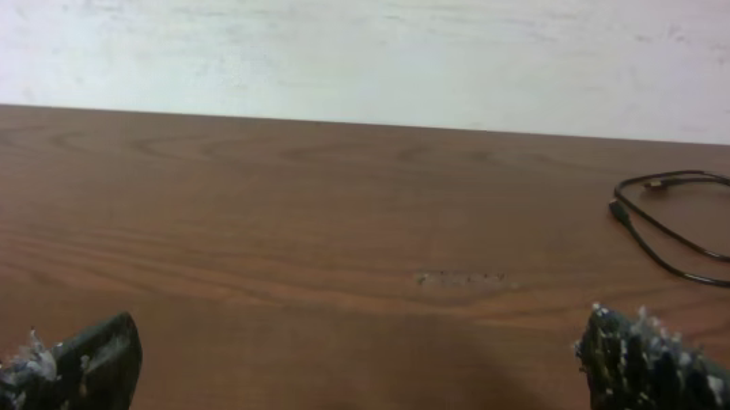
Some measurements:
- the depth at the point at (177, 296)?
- 32.9 cm
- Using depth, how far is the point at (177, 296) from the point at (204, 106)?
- 37.3 cm
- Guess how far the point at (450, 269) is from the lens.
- 36.6 cm
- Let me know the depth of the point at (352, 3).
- 53.5 cm
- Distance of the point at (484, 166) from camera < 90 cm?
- Yes
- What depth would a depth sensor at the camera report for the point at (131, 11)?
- 55.9 cm
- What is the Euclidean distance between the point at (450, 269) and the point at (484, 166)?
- 19.4 cm
